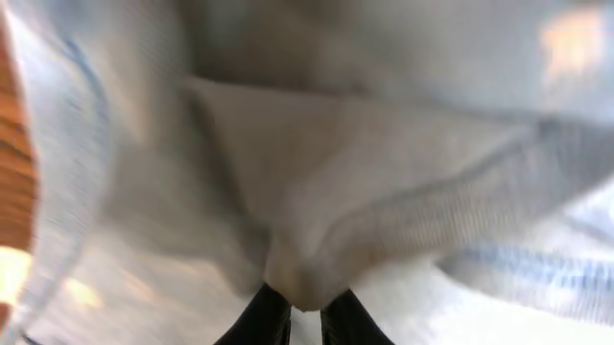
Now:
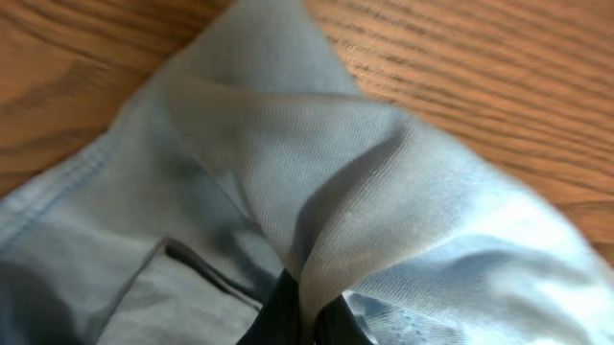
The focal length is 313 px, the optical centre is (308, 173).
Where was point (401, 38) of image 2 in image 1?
out of view
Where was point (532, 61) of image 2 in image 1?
out of view
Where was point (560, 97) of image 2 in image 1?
out of view
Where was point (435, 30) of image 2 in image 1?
out of view
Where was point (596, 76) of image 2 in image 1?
out of view
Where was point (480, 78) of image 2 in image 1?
out of view
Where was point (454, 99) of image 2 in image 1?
out of view
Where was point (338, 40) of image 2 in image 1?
out of view
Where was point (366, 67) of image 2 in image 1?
out of view
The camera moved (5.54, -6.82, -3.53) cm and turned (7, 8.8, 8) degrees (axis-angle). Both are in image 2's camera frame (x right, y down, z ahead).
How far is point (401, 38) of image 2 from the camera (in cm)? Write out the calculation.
Match in image 1: out of view, so can't triangulate
Estimated depth ~ 9.5 cm
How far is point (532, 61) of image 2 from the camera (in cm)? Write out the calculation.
Match in image 1: out of view, so can't triangulate
Estimated depth ~ 10.4 cm
